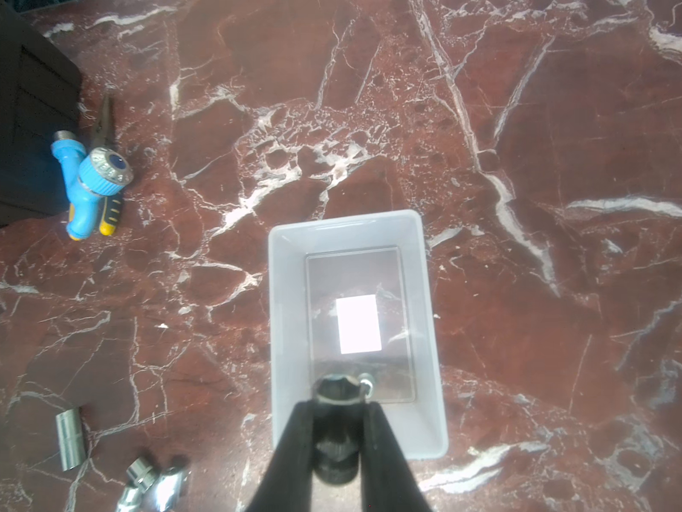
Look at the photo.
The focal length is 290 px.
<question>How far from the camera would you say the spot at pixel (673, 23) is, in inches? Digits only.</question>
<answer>10.6</answer>
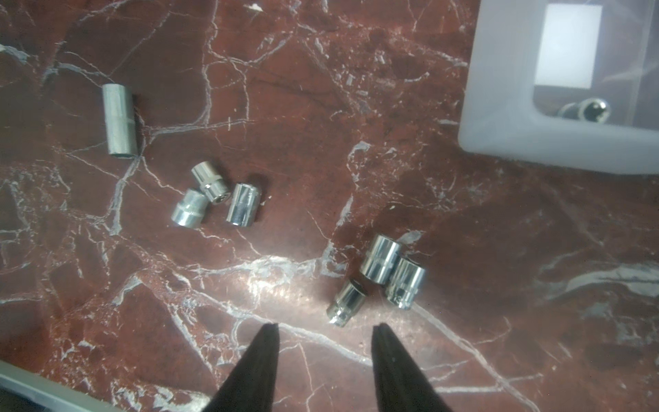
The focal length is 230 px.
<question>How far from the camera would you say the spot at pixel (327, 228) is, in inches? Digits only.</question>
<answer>6.2</answer>
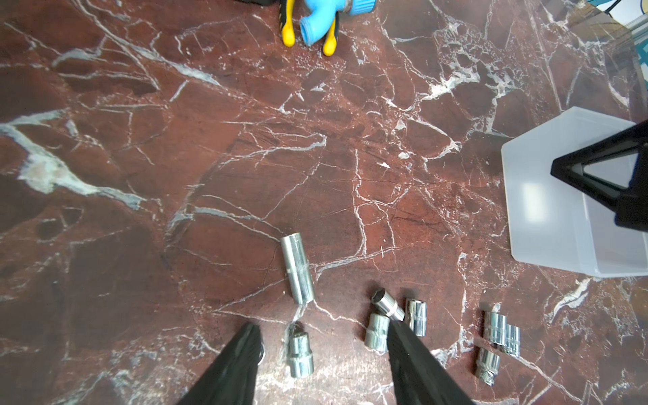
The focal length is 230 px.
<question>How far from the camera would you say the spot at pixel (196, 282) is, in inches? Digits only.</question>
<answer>6.2</answer>
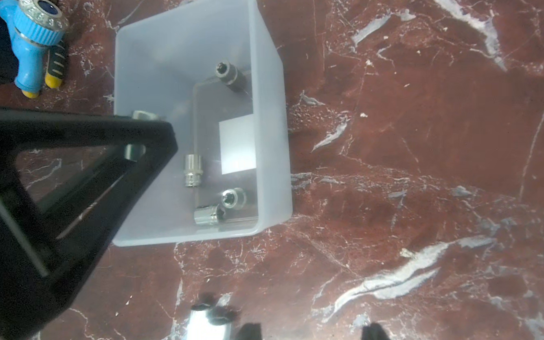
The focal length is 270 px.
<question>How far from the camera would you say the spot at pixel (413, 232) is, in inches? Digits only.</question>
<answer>7.2</answer>
